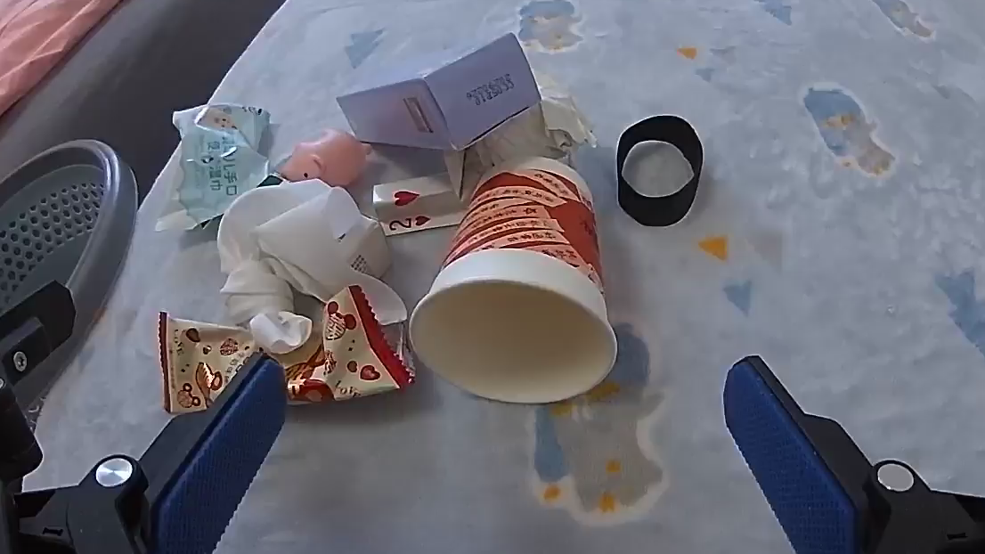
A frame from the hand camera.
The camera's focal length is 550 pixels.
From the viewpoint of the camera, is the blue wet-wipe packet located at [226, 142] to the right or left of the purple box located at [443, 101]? left
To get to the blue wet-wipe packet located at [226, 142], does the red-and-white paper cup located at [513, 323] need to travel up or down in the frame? up
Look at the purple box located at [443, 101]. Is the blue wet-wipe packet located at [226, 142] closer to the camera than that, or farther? farther
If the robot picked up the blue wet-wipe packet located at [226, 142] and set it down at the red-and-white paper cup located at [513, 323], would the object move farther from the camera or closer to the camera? closer
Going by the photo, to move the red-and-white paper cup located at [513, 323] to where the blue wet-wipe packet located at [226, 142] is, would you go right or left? left
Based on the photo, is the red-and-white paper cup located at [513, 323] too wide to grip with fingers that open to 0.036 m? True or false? true
